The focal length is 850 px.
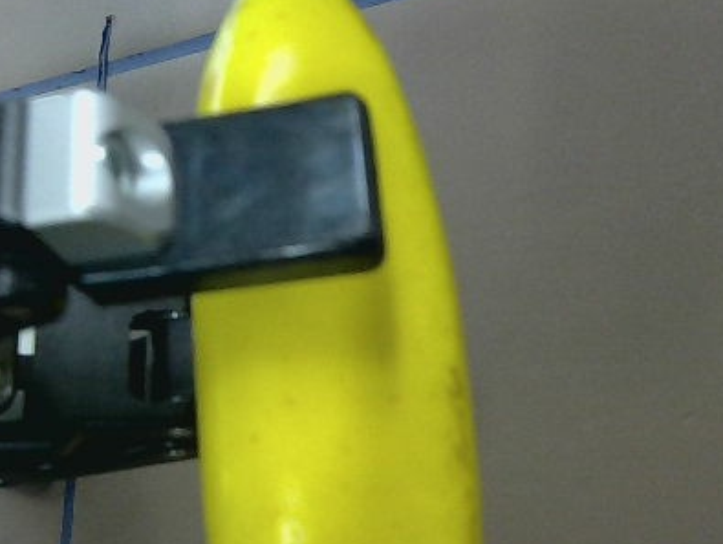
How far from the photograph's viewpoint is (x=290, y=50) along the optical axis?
0.123m

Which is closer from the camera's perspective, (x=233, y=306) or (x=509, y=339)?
(x=233, y=306)

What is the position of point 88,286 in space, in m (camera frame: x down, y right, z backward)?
(0.002, -0.038, -0.114)

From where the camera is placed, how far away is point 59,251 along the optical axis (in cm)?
10.7

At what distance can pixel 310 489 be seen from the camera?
0.361 ft

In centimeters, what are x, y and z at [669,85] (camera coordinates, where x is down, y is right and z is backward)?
(-7.5, 12.3, -35.7)

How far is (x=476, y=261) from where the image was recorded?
1.291ft

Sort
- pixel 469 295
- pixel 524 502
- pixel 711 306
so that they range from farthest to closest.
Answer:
pixel 469 295
pixel 524 502
pixel 711 306

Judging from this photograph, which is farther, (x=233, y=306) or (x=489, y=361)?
(x=489, y=361)

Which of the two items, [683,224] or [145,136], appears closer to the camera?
[145,136]

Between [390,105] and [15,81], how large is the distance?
0.573 m

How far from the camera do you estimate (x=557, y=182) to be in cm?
37.7

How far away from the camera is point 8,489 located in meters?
0.565

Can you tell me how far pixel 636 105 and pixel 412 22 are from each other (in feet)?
0.403

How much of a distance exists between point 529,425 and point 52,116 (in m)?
0.302

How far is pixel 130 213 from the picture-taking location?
0.101 meters

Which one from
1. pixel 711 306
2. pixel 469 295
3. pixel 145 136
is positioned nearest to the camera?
pixel 145 136

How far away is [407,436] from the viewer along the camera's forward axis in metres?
0.114

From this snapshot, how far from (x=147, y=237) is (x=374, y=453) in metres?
0.041

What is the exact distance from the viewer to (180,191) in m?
0.108

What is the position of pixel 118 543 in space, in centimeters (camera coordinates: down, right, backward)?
(16.5, -14.8, -50.0)

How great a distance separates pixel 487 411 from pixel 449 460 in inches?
10.65

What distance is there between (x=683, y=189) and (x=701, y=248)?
0.025m
